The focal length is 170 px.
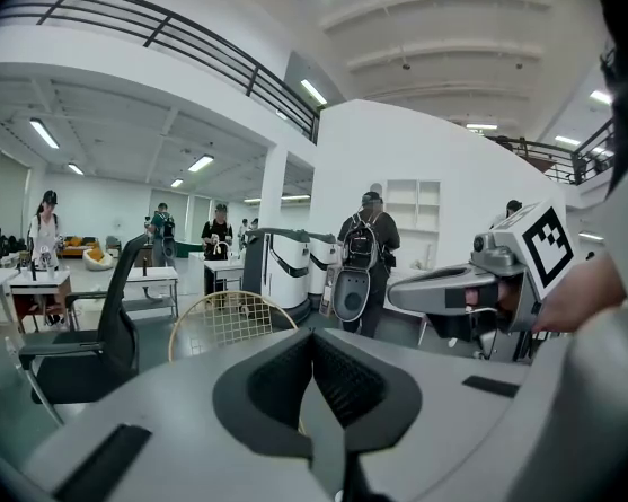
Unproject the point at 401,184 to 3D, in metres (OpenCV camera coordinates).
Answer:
(1.139, -0.849, 1.971)

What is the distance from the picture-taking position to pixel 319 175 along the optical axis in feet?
8.517

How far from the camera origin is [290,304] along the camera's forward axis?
1756 mm

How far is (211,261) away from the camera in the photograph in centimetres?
220.7

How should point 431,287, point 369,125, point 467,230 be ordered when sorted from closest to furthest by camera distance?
point 431,287
point 467,230
point 369,125

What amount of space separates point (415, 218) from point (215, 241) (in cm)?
264.2

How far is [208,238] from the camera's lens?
220.8 centimetres

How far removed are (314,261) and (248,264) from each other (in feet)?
2.577

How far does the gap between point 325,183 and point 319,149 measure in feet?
2.020

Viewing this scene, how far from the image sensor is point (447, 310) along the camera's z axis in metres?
0.135

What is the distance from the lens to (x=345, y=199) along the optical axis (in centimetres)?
239.8

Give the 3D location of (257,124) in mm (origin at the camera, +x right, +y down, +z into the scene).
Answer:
(-685, -1546, 1718)

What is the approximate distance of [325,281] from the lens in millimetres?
2185

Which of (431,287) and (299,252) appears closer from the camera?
(431,287)

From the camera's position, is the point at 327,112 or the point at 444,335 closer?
the point at 444,335

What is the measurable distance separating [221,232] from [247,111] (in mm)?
1648

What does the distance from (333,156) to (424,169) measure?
1341 mm

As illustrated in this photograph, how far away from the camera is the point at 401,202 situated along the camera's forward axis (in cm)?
199.8

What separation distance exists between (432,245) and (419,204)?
0.523 m

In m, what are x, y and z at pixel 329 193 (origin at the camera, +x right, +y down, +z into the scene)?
(0.247, -0.887, 2.531)

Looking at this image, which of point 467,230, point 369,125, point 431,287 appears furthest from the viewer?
point 369,125

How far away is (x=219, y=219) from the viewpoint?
222.9cm
